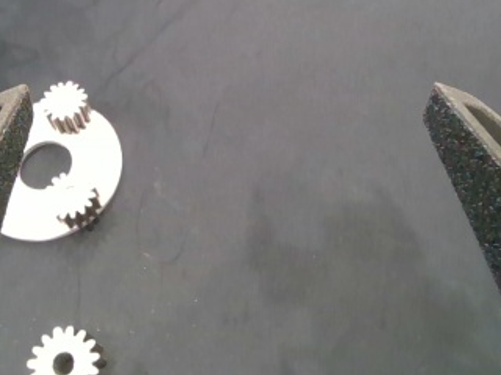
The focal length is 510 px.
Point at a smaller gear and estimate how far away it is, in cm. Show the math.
Pixel: (66, 364)
Edge pixels: (32, 359), (102, 359)
Size in the image = 102 - 32 = 70 px
Physical size ≈ 5.1 cm
Depth = focal length · physical size / size in the image = 510 · 5.1 / 70 = 37.2 cm
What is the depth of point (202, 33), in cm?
53.3
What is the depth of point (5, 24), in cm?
55.7
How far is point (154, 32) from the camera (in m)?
0.538
